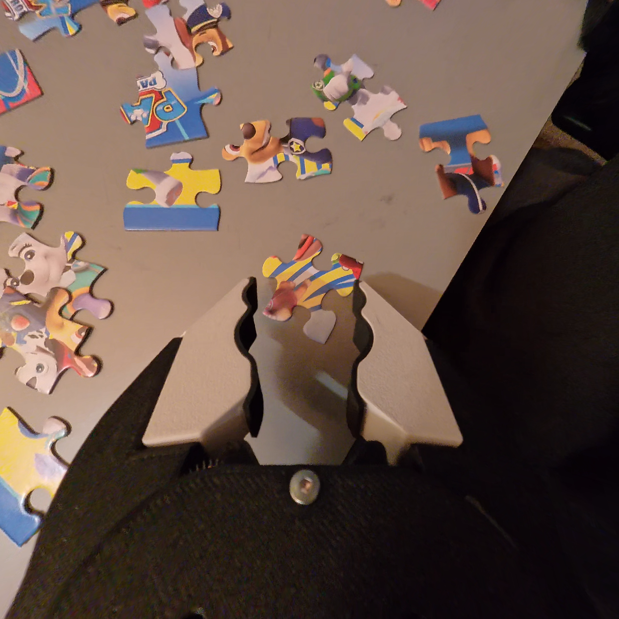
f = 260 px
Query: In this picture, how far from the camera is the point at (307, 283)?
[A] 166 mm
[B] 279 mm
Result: [A] 166 mm
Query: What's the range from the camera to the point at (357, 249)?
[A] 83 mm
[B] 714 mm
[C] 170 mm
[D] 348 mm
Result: [C] 170 mm
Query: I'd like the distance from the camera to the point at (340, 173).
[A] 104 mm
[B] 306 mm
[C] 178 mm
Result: [C] 178 mm
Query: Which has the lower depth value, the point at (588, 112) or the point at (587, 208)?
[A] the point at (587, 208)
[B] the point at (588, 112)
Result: [A] the point at (587, 208)
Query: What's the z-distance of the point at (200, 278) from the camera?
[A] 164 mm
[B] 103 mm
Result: [A] 164 mm
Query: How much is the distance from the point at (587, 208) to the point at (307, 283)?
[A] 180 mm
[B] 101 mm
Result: [A] 180 mm
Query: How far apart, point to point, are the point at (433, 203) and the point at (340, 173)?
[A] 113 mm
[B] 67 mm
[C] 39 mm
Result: [B] 67 mm
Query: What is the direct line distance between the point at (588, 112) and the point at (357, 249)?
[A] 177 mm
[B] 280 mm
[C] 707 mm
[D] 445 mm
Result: [B] 280 mm
